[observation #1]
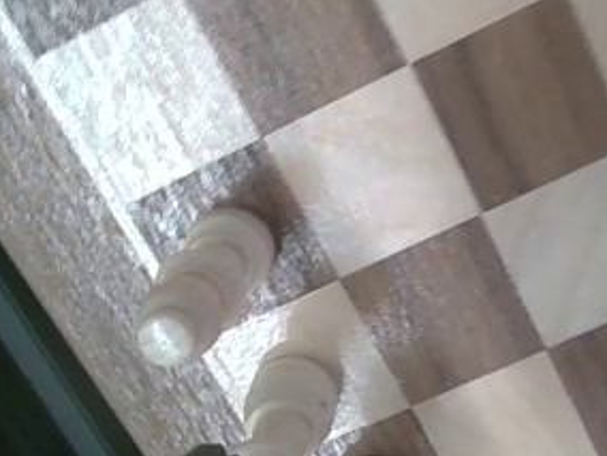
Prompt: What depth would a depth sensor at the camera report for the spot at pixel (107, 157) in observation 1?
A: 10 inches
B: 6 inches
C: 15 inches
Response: B

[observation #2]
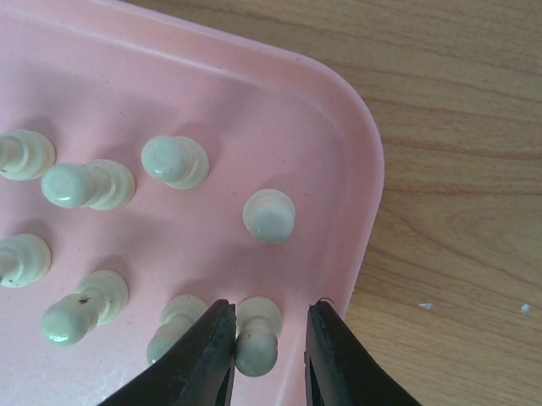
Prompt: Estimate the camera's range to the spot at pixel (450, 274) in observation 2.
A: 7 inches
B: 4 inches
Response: B

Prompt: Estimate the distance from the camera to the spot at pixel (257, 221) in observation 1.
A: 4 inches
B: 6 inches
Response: B

